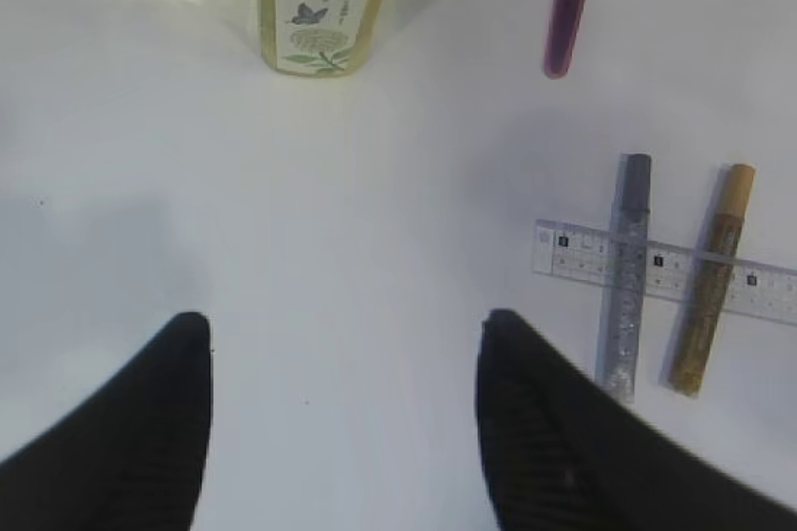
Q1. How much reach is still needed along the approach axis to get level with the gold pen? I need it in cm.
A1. About 22.8 centimeters

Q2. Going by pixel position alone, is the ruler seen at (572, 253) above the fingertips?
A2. Yes

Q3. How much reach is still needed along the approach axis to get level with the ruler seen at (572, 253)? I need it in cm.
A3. About 23.9 centimeters

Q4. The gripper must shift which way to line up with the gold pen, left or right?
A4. Right

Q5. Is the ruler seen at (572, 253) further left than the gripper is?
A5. No

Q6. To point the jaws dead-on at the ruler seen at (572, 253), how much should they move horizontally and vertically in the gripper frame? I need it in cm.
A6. Right: 12.3 centimeters; down: 10.3 centimeters

